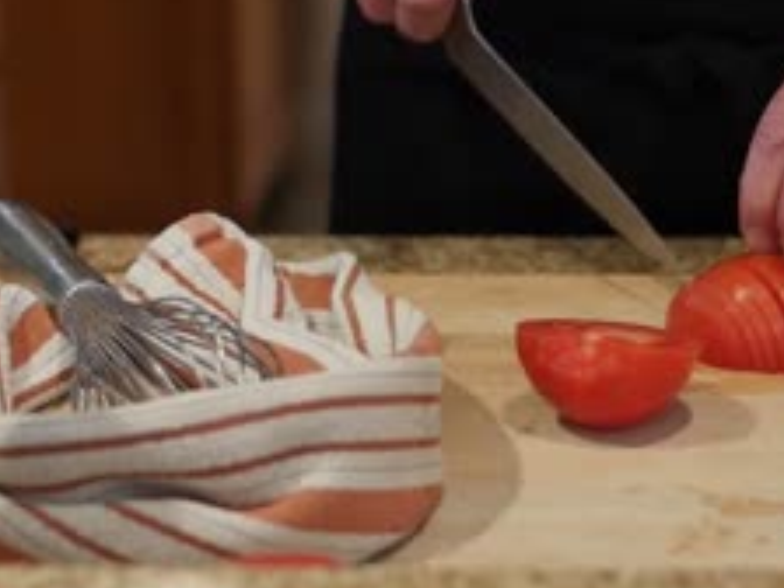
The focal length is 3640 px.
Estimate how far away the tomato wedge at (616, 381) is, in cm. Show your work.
Edges: (516, 355), (695, 365)
Actual span ≈ 7.0 cm
Span in pixels = √((695 − 516)² + (365 − 355)²) = 179 px
Depth = focal length × actual span ÷ span in pixels = 3640 × 7.0 ÷ 179 = 142.3 cm
